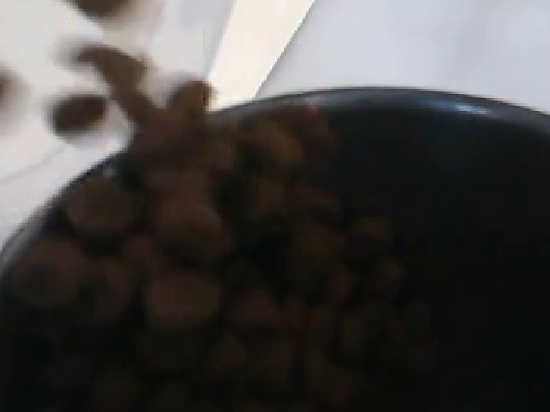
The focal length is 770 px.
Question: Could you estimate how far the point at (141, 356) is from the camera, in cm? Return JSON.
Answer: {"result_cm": 9.5}

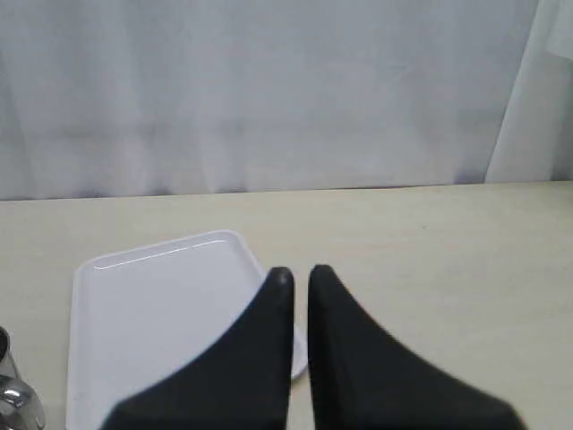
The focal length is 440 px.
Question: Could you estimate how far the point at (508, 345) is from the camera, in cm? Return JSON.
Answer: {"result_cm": 42.2}

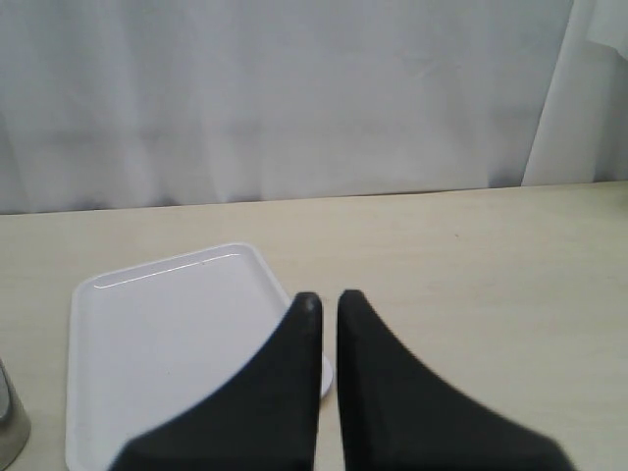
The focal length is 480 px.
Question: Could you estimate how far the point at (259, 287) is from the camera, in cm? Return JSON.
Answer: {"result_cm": 51.2}

